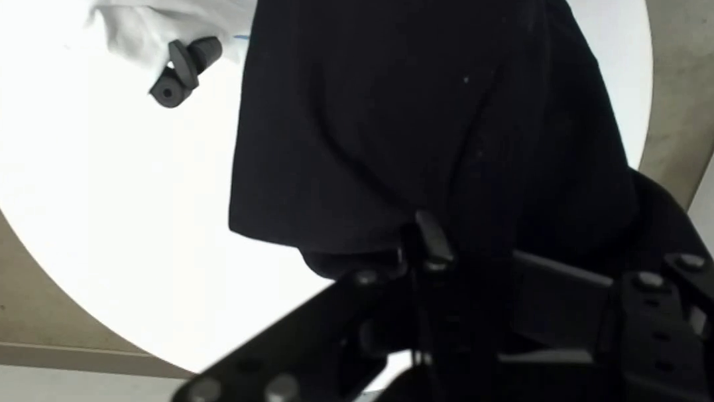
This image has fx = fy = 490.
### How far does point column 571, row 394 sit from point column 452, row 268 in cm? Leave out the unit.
4.5

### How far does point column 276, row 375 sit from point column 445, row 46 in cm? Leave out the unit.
12.9

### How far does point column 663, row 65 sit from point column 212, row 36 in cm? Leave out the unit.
133.5

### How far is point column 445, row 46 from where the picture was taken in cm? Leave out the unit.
17.2

